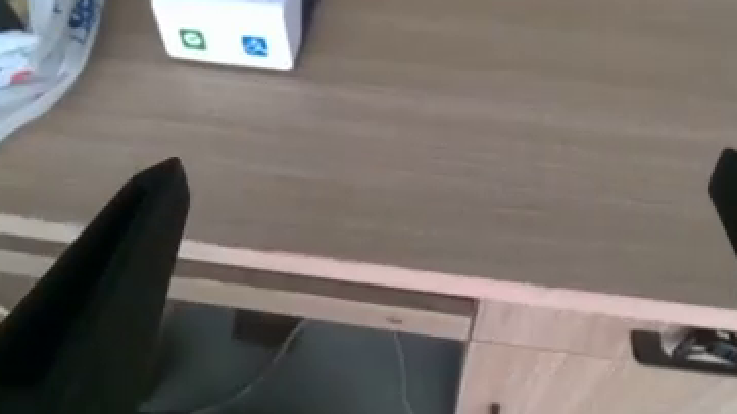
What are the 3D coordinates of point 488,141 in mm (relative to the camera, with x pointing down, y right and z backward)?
(-44, 82, -447)

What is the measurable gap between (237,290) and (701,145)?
0.354m

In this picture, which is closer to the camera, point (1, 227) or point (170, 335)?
point (1, 227)

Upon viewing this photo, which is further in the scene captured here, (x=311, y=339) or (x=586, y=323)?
(x=311, y=339)

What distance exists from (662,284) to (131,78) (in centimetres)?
38.7

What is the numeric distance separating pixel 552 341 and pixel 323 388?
2.041 ft

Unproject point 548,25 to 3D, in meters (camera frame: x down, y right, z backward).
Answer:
(-0.137, 0.137, -0.500)

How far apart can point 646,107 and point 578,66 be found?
56 mm

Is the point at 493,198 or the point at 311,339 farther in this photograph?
the point at 311,339

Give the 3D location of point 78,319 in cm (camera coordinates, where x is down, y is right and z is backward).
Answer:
(1.4, -3.7, -8.6)

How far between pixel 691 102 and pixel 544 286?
0.597ft

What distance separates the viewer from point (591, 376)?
0.590 meters

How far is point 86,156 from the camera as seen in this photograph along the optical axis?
456 mm

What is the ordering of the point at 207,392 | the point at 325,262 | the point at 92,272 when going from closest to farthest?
the point at 92,272
the point at 325,262
the point at 207,392

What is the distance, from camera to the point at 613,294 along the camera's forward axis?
0.389 meters

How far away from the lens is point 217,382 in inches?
43.25

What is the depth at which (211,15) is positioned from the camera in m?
0.454

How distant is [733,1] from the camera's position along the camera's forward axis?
0.506m

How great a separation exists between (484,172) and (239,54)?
0.192m

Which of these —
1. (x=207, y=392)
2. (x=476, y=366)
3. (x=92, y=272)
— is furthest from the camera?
(x=207, y=392)

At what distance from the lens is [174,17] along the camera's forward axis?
1.513ft

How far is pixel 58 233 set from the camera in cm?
44.2

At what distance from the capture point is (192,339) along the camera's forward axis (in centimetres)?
113.8
